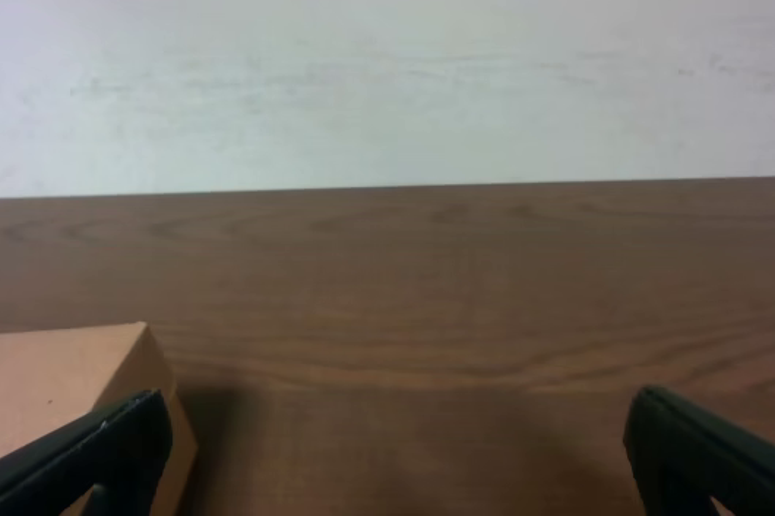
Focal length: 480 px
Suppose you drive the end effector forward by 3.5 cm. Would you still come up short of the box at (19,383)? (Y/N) Y
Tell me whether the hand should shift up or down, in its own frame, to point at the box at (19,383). down
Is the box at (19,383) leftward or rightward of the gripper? left
